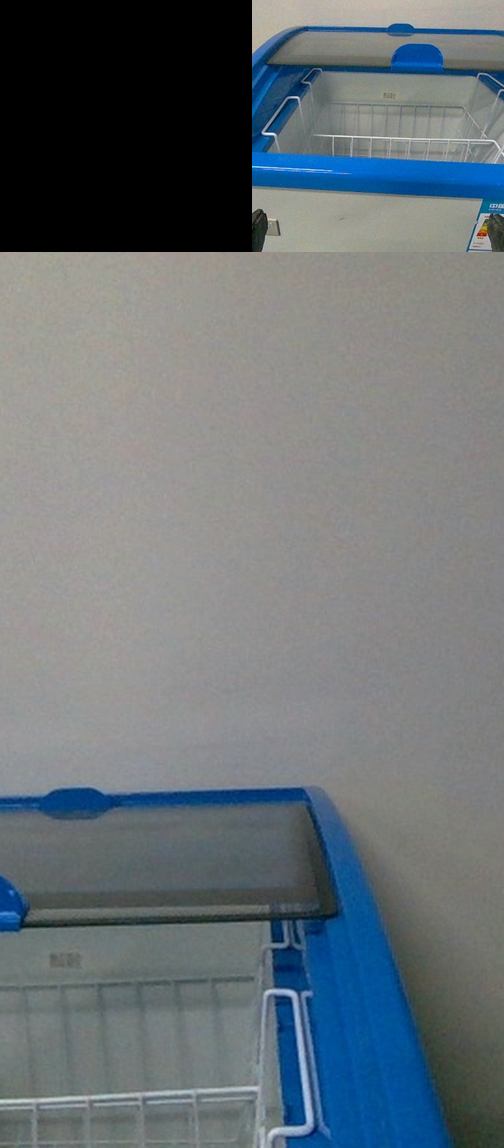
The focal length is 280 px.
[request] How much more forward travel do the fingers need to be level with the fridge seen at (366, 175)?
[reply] around 137 mm
